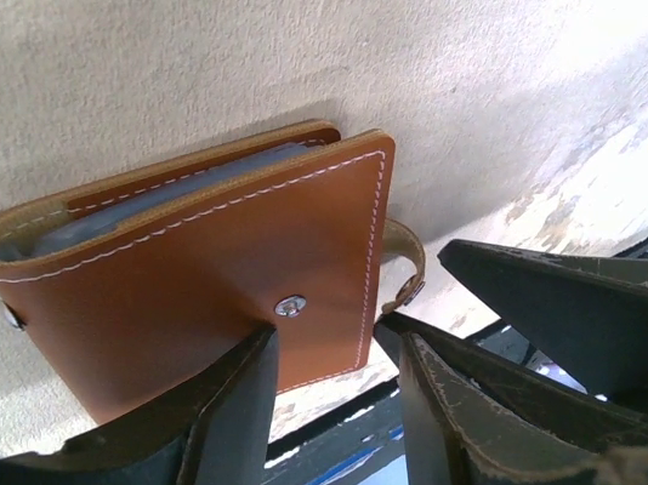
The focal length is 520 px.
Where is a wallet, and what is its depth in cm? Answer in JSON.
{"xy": [228, 240], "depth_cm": 10.8}
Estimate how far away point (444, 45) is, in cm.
12.6
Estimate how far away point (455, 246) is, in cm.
18.1
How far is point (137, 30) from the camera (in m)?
0.083
